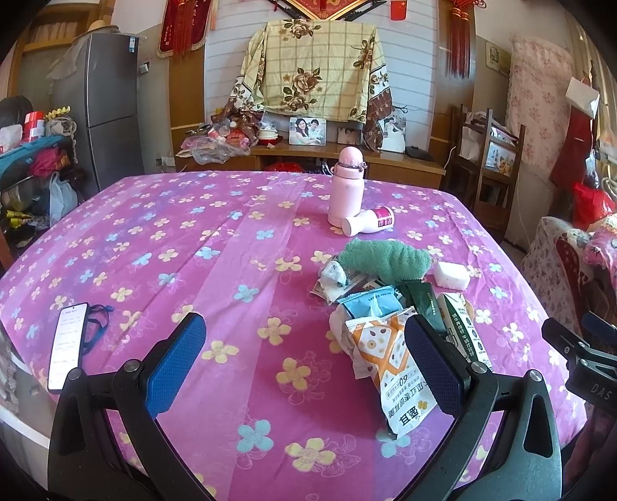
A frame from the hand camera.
How far into the scene is the surface at (x=310, y=440), counting from the camera? Answer in a sentence.
Answer:
Its depth is about 17.3 cm.
How far into the scene is the surface at (x=255, y=132), counting from the camera? Answer in a sentence.
Answer:
Its depth is about 140.9 cm.
How far into the scene is the surface at (x=105, y=266), counting from the camera? Answer in a sentence.
Answer:
Its depth is about 35.5 cm.
How far into the scene is the surface at (x=460, y=139), counting from the camera? Answer in a sentence.
Answer:
Its depth is about 135.3 cm.
How far into the scene is the surface at (x=255, y=301), counting from the camera? Answer in a sentence.
Answer:
Its depth is about 32.4 cm.
How far into the scene is the surface at (x=434, y=107), counting from the camera? Answer in a sentence.
Answer:
Its depth is about 136.5 cm.
